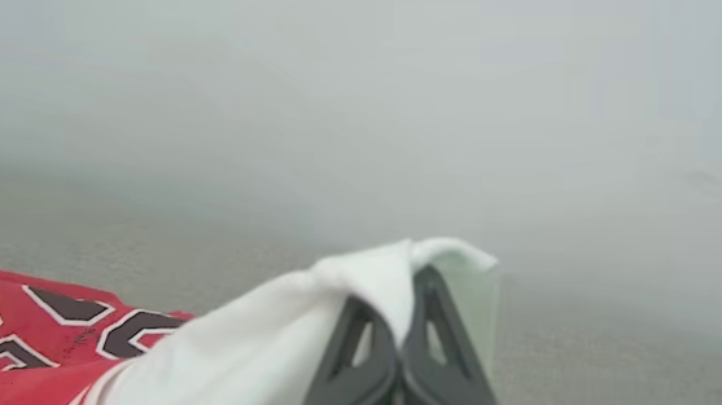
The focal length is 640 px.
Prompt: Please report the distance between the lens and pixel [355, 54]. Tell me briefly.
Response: The camera sees pixel [355, 54] at a depth of 23.4 inches.

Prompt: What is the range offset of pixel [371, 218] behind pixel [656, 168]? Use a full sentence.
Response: Along the viewing axis, pixel [371, 218] lies beyond pixel [656, 168] by 5.6 inches.

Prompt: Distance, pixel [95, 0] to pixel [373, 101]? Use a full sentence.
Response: Pixel [373, 101] lies at a distance from pixel [95, 0] of about 12.2 inches.

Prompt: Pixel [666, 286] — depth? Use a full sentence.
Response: From the viewpoint of this photo, pixel [666, 286] is 23.5 inches away.

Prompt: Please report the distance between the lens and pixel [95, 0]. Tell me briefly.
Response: Pixel [95, 0] is at a depth of 26.4 inches.

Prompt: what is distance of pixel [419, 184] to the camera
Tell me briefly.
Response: The camera is separated from pixel [419, 184] by 25.2 inches.

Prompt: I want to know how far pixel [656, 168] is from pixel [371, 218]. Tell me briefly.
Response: Going straight from pixel [656, 168] to pixel [371, 218] covers 11.4 inches.

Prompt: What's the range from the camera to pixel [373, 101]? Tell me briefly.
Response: The range from the camera to pixel [373, 101] is 24.0 inches.

